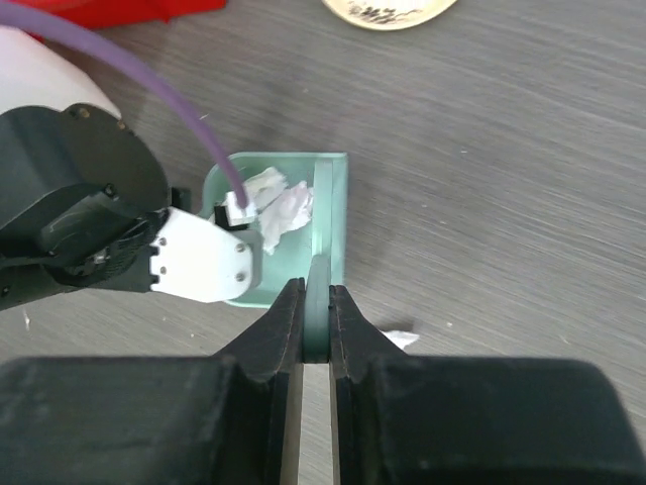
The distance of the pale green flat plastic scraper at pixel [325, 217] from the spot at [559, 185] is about 28 centimetres.
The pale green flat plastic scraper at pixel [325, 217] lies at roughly 13 centimetres from the camera.
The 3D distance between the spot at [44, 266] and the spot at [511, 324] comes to 34 centimetres.
